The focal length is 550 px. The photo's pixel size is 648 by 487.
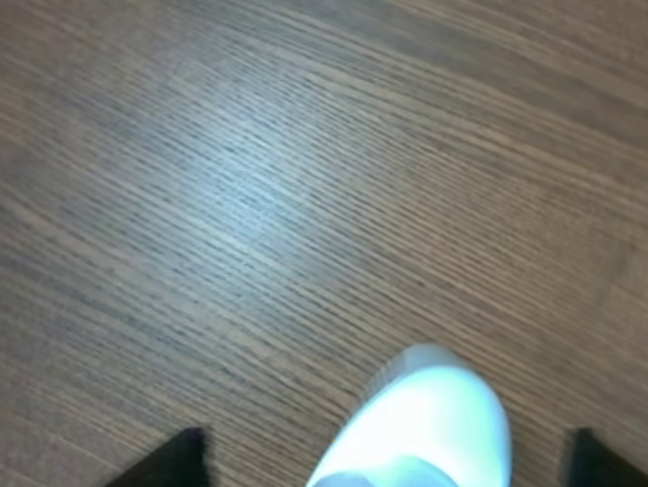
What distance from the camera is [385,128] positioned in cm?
19.9

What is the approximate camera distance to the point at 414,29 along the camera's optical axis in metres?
0.203

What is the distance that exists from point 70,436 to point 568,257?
0.599 ft

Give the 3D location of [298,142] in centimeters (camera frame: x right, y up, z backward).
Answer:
(-0.8, 3.6, -20.3)

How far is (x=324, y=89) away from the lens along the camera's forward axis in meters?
0.204

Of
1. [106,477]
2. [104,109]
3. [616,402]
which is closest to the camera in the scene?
[616,402]

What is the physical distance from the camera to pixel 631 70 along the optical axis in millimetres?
189

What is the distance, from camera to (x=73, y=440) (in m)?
0.198

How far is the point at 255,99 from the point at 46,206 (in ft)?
0.279

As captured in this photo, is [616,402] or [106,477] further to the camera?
[106,477]

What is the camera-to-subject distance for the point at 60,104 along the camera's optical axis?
0.716 feet

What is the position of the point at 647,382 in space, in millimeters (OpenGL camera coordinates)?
(109, -47, -173)

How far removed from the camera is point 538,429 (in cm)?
17.6

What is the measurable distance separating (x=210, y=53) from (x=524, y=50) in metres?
0.116

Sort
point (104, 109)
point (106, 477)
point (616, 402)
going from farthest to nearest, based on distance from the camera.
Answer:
point (104, 109), point (106, 477), point (616, 402)

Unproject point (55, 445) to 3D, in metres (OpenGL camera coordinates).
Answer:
(-0.091, -0.069, -0.199)

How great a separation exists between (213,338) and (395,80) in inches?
4.41

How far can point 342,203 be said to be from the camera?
0.197 metres

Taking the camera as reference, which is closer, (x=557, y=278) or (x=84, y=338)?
(x=557, y=278)

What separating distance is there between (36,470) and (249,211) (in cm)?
11.4

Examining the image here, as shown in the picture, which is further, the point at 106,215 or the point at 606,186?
the point at 106,215

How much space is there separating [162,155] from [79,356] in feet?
0.251

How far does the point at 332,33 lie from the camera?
0.207 m
